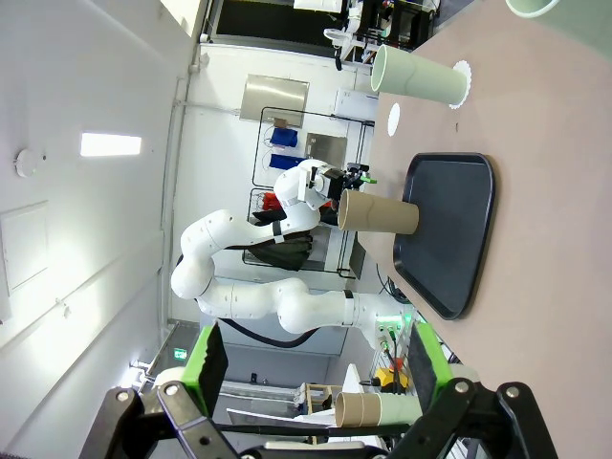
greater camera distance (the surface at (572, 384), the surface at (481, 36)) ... surface at (481, 36)
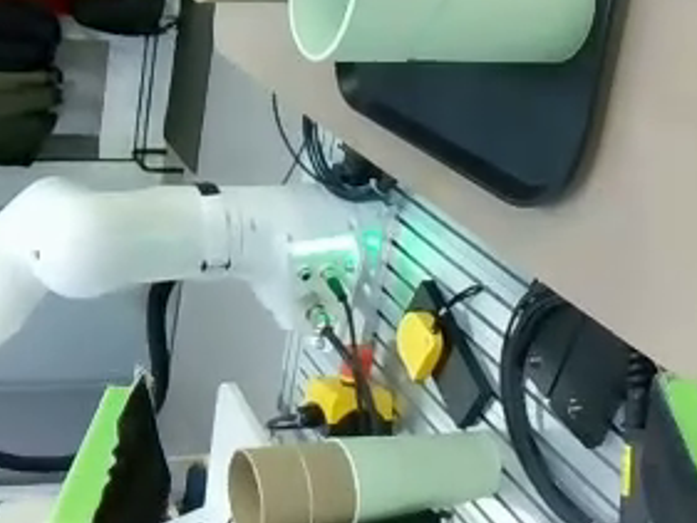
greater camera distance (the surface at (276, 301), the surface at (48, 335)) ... surface at (48, 335)
